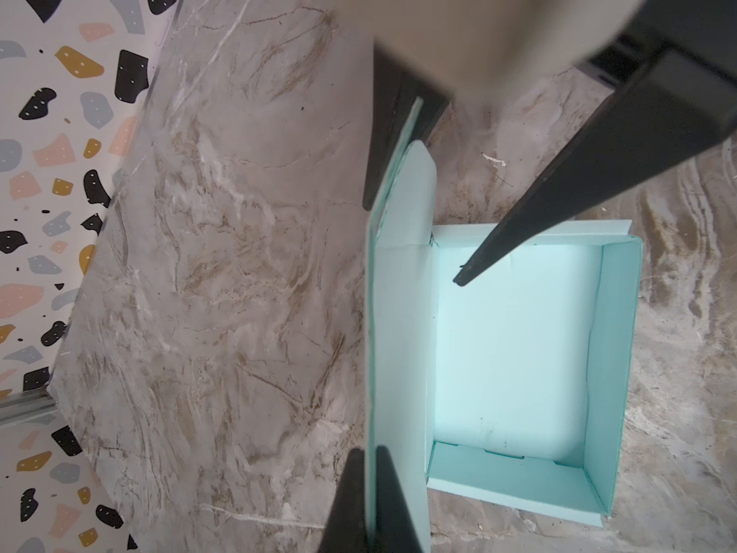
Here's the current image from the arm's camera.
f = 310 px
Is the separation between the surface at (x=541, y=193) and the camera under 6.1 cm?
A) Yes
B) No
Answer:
B)
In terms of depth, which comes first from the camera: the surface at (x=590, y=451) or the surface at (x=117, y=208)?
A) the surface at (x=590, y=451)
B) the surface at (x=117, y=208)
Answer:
A)
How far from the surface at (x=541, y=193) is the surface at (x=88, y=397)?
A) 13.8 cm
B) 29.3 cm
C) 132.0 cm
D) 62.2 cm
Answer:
D)
